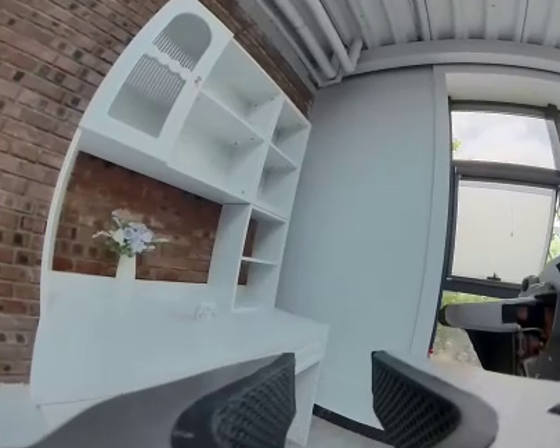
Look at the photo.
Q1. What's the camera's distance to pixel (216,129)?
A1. 104.3 centimeters or so.

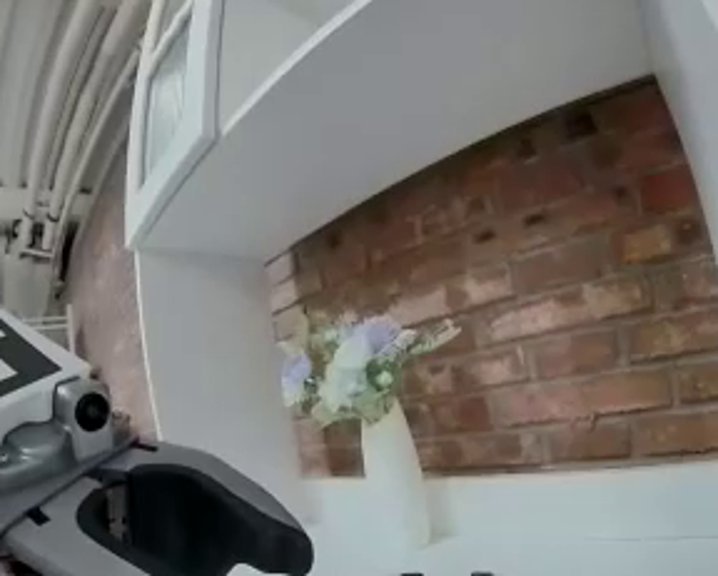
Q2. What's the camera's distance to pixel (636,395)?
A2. 36.2 centimeters or so.

